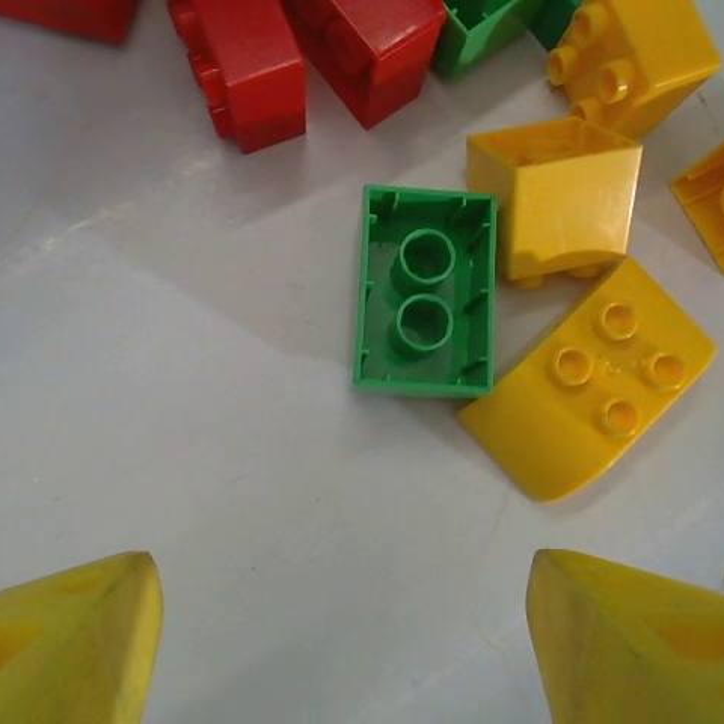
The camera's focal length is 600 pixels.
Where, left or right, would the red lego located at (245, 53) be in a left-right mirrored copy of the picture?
Right.
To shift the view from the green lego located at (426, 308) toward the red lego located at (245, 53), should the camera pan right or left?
Left.
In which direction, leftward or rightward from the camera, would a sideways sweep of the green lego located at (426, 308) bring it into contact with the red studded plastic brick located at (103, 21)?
Leftward.
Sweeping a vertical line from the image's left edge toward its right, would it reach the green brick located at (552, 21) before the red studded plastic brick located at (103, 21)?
No.
